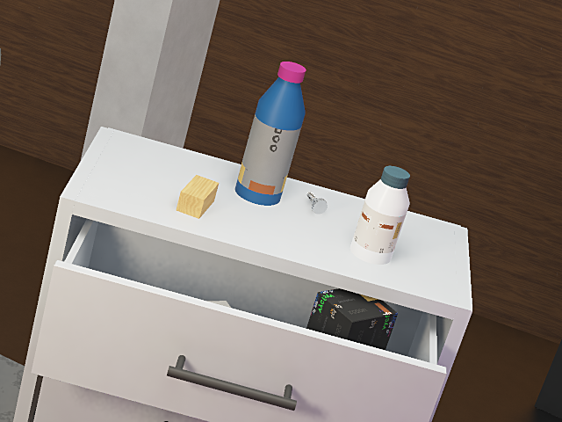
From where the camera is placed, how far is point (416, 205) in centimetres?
445.2

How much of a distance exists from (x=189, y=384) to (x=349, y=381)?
0.170 meters

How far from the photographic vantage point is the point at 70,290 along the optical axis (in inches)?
55.81

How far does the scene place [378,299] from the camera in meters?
1.533

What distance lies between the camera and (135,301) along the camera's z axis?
1416 millimetres

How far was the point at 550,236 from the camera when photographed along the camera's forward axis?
4.379m

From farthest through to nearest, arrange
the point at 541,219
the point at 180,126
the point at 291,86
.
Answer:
the point at 541,219 > the point at 180,126 > the point at 291,86

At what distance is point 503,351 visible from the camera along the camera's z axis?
172.12 inches

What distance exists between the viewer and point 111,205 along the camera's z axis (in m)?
1.514

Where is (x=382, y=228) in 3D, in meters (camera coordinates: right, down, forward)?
(0.113, 0.019, 1.530)

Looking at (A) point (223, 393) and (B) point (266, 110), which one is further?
(B) point (266, 110)

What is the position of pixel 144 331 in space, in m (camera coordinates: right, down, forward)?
(-0.142, 0.126, 1.430)

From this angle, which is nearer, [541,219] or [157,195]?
[157,195]

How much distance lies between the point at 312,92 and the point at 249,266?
9.210 feet

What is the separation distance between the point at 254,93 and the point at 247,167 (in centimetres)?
286.6

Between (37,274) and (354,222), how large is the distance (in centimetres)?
256.1

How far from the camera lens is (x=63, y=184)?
4.614m
